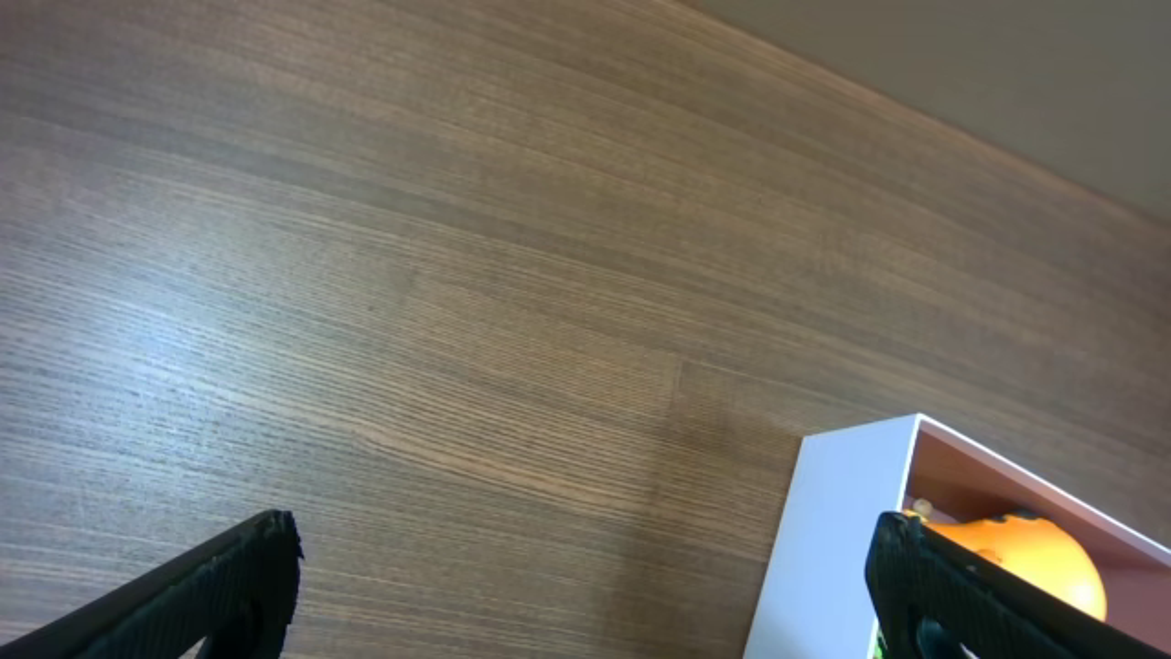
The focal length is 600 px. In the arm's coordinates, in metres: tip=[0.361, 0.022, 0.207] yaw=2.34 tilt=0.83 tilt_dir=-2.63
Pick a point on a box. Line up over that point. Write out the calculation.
Box: at (884, 464)
Going straight down, the gripper lands at: (463, 537)
Offset right in the picture ~ 0.193 m
Offset up in the picture ~ 0.036 m
Picture right, in the arm's axes = (cos(yaw), sin(yaw)) = (cos(2.34), sin(2.34)) = (-0.696, 0.718)
Picture up, in the arm's axes = (-sin(yaw), cos(yaw)) = (-0.718, -0.696)
Move = offset right * picture right + offset up * picture up = 0.193 * (-0.696, 0.718) + 0.036 * (-0.718, -0.696) = (-0.160, 0.114) m
Goal = tip + move = (0.361, 0.022) + (-0.160, 0.114) = (0.201, 0.136) m
Length of the move = sqrt((-0.160)**2 + 0.114**2) = 0.196 m
Lined up before moving (within 0.02 m)? 0.196 >= 0.02, so no
